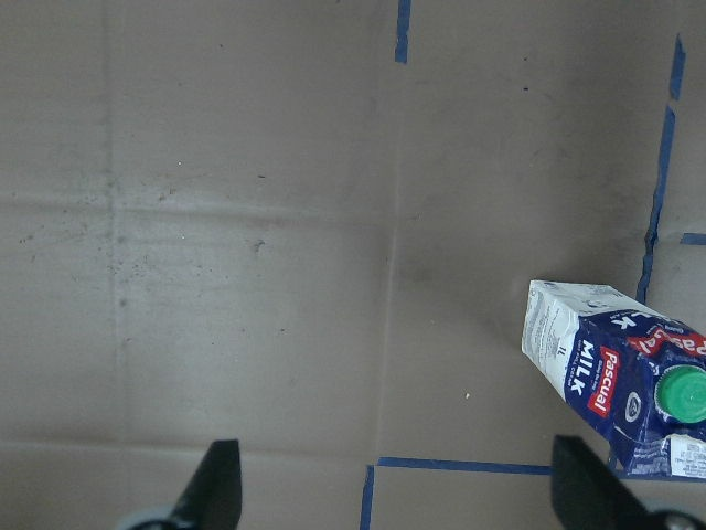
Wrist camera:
How far is point (x=279, y=325) from where the picture was taken? In cm, please. Roughly is fine. Just the number. -> 48
How far is point (x=448, y=65) from where the picture was taken? In cm, please. Roughly is fine. Just the number. -> 43
How far is point (x=469, y=180) from where the picture was taken? In cm, please. Roughly is fine. Just the number. -> 45
How far is point (x=171, y=21) from where the picture was taken? In cm, please. Roughly is fine. Just the number. -> 42
How far is point (x=114, y=240) from where the picture was taken? In cm, please. Roughly is fine. Just the number. -> 46
How far is point (x=601, y=129) from where the picture was taken? In cm, please. Roughly is fine. Just the number. -> 44
Give me the depth of point (x=149, y=129). In cm, please. Roughly is fine. Just the number. -> 44
